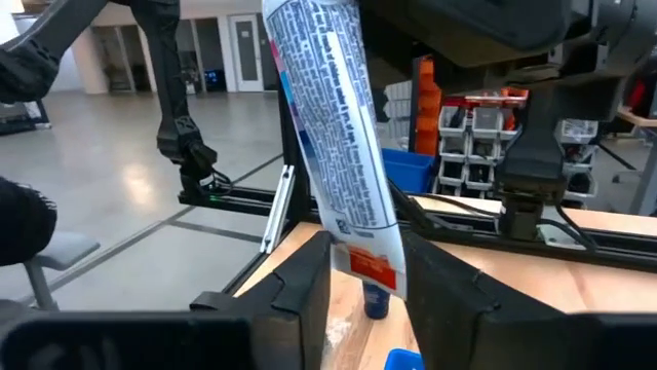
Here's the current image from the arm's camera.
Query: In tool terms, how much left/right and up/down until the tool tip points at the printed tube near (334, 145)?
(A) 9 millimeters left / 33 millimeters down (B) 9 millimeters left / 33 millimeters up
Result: (B)
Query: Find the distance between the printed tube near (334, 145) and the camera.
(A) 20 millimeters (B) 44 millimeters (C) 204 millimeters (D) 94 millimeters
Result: (D)
